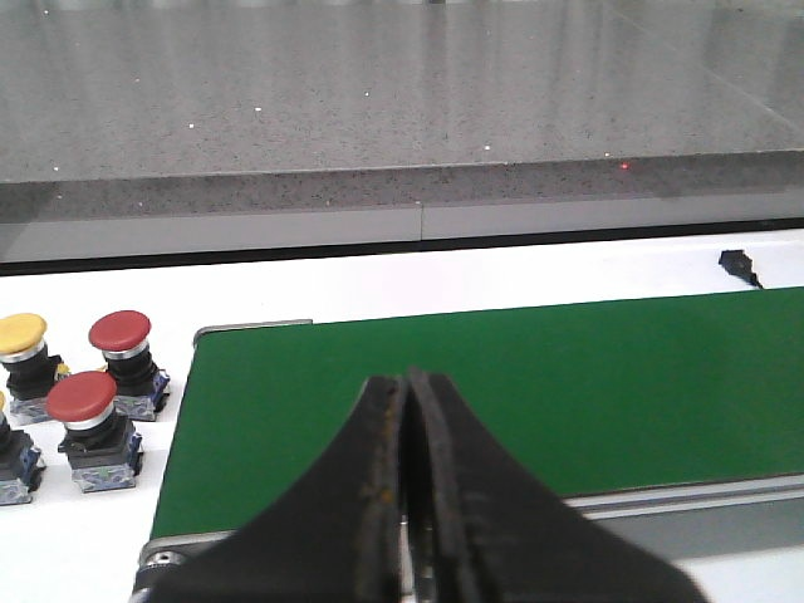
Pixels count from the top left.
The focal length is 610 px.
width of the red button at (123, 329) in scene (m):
0.036
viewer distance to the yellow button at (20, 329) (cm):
41.2
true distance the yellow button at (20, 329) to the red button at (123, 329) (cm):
6.8
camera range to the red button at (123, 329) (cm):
41.0
